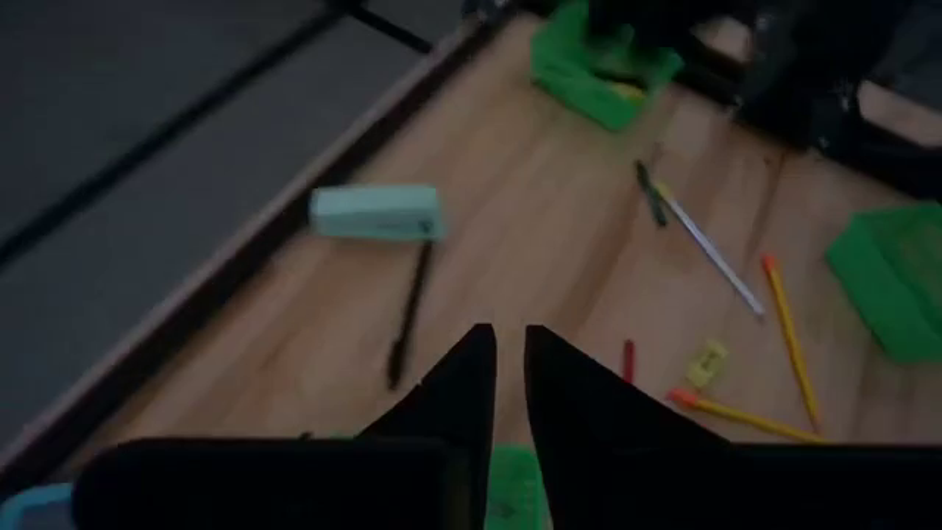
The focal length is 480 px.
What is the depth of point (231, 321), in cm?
40.4
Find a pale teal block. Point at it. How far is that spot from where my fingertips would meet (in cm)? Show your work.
Where the fingertips would meet: at (518, 352), depth ≈ 11.0 cm
Pale teal block: at (371, 212), depth ≈ 42.1 cm
Ahead = object depth − fingertip depth = 42.1 − 11.0 = 31.1 cm
Right of the fingertips ≈ -10.1 cm
Down from the fingertips ≈ -6.9 cm
Straight-line distance = √(ahead² + right² + down²) = √(31.1² + (-10.1)² + (-6.9)²) = 33.4 cm
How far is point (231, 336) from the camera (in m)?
0.398
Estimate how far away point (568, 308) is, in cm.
44.7
